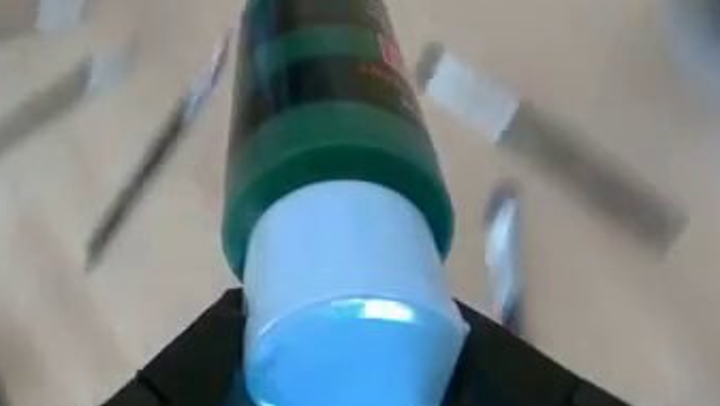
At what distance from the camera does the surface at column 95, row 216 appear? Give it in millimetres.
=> About 374 millimetres
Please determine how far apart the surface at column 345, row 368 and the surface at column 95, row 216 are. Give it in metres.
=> About 0.328 metres
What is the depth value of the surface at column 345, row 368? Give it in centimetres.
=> About 8.1 centimetres
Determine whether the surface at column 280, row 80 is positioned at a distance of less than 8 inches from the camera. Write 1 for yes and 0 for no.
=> 1
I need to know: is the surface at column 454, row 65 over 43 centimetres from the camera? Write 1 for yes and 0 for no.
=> 0
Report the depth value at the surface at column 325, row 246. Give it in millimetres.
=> About 83 millimetres
